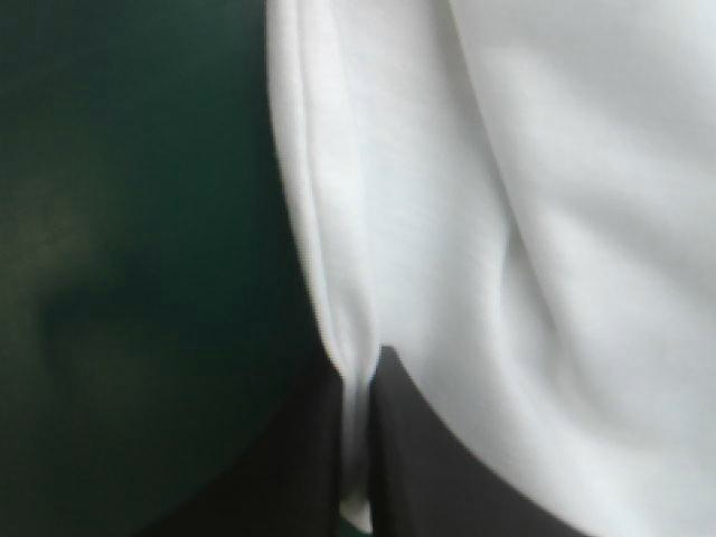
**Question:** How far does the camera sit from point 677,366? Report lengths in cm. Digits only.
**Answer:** 12.9

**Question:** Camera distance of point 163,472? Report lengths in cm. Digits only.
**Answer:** 12.0

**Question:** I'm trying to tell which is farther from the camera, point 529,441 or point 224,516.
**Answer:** point 529,441

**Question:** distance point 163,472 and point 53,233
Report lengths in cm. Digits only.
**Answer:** 5.6

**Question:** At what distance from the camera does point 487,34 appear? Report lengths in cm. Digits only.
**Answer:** 11.0

